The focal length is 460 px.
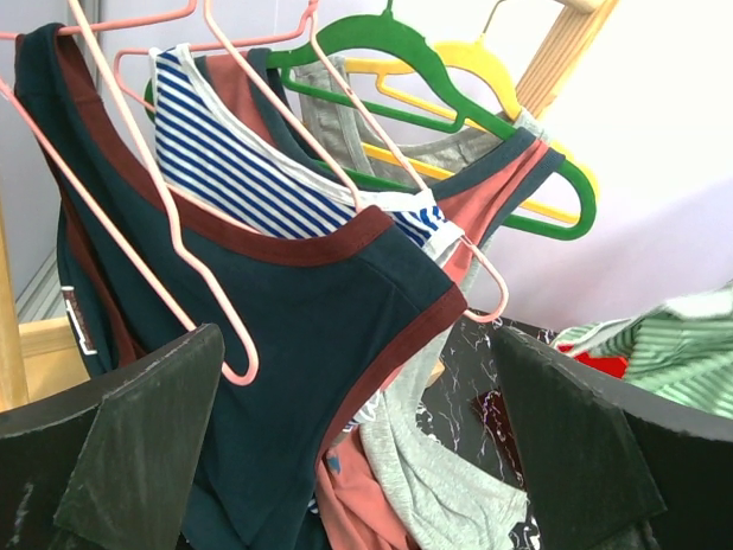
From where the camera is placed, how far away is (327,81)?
14.75 inches

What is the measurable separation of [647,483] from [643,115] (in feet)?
2.53

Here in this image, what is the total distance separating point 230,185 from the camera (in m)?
0.37

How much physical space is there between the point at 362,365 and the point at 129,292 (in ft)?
0.63

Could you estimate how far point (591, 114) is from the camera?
68.4 centimetres

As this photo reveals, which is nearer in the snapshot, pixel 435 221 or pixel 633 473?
pixel 633 473

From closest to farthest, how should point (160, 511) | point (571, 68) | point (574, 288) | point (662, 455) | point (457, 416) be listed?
point (662, 455) < point (160, 511) < point (571, 68) < point (457, 416) < point (574, 288)

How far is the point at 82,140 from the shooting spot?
313 mm

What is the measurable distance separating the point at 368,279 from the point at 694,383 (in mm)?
464

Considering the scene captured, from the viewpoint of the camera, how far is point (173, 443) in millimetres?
108

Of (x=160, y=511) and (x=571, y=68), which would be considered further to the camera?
(x=571, y=68)

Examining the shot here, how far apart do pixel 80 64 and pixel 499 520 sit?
696 millimetres

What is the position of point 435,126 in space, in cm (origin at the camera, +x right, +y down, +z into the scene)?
(5.5, -11.8, 36.7)

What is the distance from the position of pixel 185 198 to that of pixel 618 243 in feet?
2.63

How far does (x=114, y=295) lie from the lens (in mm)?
365

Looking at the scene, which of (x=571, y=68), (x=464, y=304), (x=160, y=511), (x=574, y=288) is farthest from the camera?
(x=574, y=288)

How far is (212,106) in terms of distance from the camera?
361mm

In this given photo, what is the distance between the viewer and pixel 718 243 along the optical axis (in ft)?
2.83

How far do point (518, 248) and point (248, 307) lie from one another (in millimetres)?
660

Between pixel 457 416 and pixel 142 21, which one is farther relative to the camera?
pixel 457 416

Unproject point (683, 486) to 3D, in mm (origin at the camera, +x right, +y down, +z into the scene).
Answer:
(43, 29, 62)

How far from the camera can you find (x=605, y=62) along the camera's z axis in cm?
63.3

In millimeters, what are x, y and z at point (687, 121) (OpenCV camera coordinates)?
(488, -234, 696)
